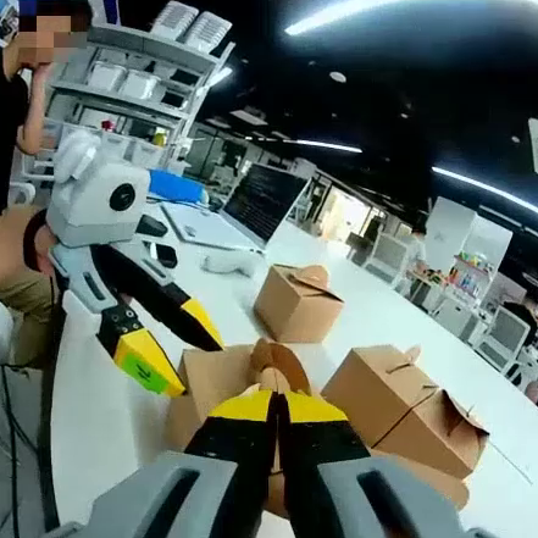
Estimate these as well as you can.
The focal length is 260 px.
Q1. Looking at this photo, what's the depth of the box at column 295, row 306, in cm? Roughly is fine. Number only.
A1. 35

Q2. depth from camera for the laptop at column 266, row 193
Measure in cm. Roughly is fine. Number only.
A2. 81

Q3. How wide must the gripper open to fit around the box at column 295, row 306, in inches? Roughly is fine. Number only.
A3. 5

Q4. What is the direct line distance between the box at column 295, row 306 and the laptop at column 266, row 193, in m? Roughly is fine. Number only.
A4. 0.55

